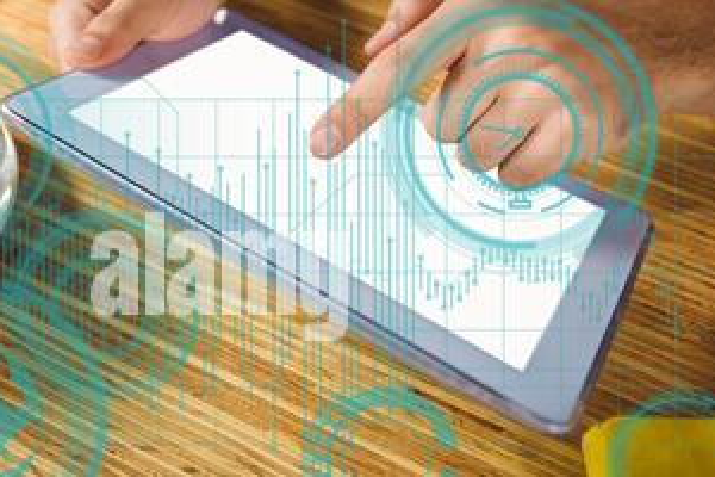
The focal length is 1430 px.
**Question:** What's the camera depth reading for the tablet bezel at (x=365, y=306)? Report lengths in m. Round it. Number only.
**Answer:** 0.52

**Question:** Work out how far the tablet screen at (x=349, y=194) is from the camera's viewpoint. Report lengths in m. Round it. Number only.
**Answer:** 0.55

**Question:** Depth to point (x=51, y=299), please. Report lengths in m. Round it. Number only.
**Answer:** 0.55

**Question:** how far between the tablet screen at (x=349, y=194) and the tablet bezel at (x=365, y=306)
Report lengths in m. Round it. Number only.
**Answer:** 0.05

**Question:** How far back from the lens is point (x=210, y=201)? Report lengths in m. Round it. Number only.
**Answer:** 0.54

**Question:** Compute the depth of point (x=75, y=196) in camera coordinates. Report lengths in m. Round it. Number only.
**Answer:** 0.57

**Question:** depth from camera for point (x=60, y=141)
Report lengths in m. Round it. Number only.
**Answer:** 0.56

